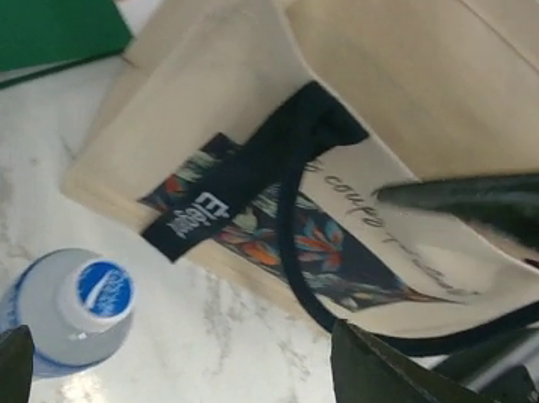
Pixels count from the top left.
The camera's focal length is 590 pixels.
(1) Is the bag @ (404, 62) positioned less than 0.15 meters from the arm's fingertips?
[A] No [B] Yes
Solution: [A] No
